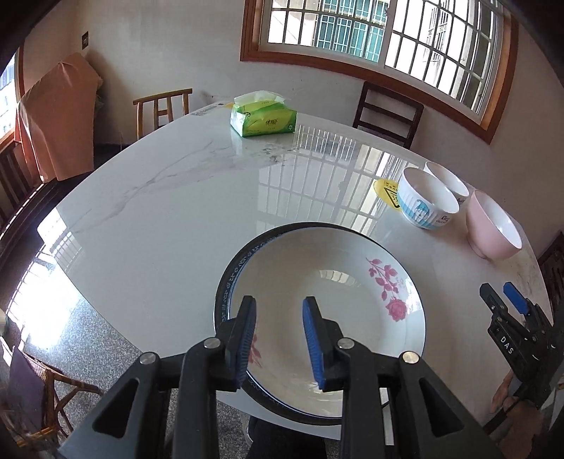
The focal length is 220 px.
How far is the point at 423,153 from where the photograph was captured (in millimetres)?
958

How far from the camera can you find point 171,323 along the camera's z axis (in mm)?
178

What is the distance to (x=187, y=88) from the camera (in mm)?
1075

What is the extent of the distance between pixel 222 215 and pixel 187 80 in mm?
1396

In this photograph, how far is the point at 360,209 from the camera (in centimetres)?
30.8

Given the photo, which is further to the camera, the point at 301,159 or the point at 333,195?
the point at 301,159

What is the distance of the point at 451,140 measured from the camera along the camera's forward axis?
82.1cm

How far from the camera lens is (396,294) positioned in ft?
0.614

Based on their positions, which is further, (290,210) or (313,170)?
(313,170)

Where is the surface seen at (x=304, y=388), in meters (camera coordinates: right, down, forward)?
(0.019, 0.106, 0.133)

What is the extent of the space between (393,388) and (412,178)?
0.357 metres

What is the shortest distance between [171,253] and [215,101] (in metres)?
1.316

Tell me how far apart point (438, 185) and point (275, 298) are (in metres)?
0.349

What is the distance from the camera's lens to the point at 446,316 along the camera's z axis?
0.202 metres

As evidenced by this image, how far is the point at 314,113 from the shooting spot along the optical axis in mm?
1035

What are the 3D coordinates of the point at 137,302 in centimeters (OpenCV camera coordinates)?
(-14.6, 6.0, 18.4)

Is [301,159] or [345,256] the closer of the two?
[345,256]

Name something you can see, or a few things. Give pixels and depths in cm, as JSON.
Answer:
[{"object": "counter", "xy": [169, 219], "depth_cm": 25.9}, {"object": "white floral plate", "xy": [328, 311], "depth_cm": 18.9}]
